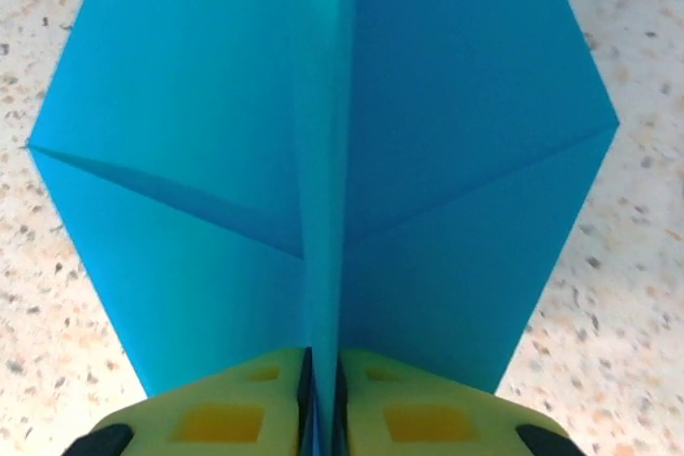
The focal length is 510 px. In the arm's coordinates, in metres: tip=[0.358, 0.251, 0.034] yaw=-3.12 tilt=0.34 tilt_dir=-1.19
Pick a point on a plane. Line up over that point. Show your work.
Plane: pixel (442, 87)
Going straight down, the gripper lands at: (321, 372)
Gap right in the image: about 0.021 m
Gap up in the image: about 0.051 m
Image right, in the arm's axes = (cos(yaw), sin(yaw)) = (cos(-3.12), sin(-3.12)) = (-1.000, -0.022)
Image up, in the arm's axes = (-sin(yaw), cos(yaw)) = (0.022, -1.000)
Move = gap right * image right + gap up * image up = 0.021 * (-1.000, -0.022) + 0.051 * (0.022, -1.000) = (-0.020, -0.051) m
Target = tip + move = (0.358, 0.251) + (-0.020, -0.051) = (0.338, 0.200) m
Length of the move = sqrt((-0.020)^2 + (-0.051)^2) = 0.055 m
Lined up already (within 0.02 m)? 0.055 >= 0.02, so no
